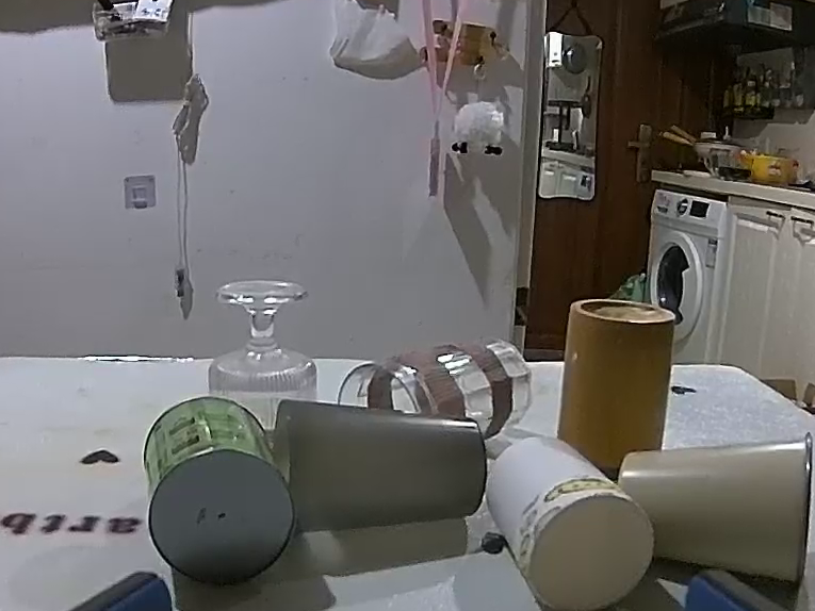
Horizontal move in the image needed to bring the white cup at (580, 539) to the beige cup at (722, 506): right.
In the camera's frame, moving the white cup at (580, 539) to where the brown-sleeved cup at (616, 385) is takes 0.041 m right, 0.068 m up and 0.110 m forward.
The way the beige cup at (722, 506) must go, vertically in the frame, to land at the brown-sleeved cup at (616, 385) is up.
